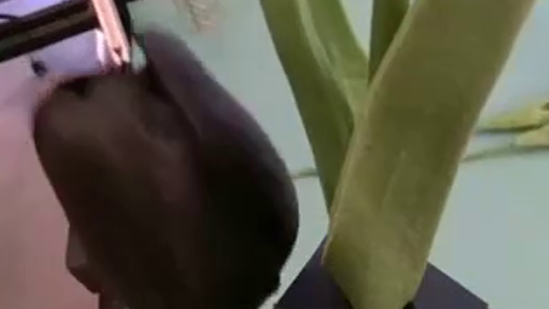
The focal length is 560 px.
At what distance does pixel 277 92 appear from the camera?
0.59 meters

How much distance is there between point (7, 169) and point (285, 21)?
2336 millimetres

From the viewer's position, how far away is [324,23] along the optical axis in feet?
0.32

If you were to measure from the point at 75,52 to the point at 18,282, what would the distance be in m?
1.25

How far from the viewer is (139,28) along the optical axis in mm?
758

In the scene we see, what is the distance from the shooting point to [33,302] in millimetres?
1723

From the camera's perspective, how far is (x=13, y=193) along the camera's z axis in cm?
209.7

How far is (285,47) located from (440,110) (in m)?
0.03

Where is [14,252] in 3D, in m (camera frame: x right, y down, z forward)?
(-0.836, 0.319, 1.895)

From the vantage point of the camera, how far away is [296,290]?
80 millimetres

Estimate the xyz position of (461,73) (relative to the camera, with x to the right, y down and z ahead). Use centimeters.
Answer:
(2.6, -1.1, 7.7)

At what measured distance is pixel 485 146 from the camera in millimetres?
462

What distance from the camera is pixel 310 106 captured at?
0.313ft

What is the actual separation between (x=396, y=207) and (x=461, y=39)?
0.084 feet

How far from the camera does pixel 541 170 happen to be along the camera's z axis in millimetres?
432

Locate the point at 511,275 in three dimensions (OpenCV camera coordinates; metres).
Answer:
(0.167, 0.085, 0.383)

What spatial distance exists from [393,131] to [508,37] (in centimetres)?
2.0
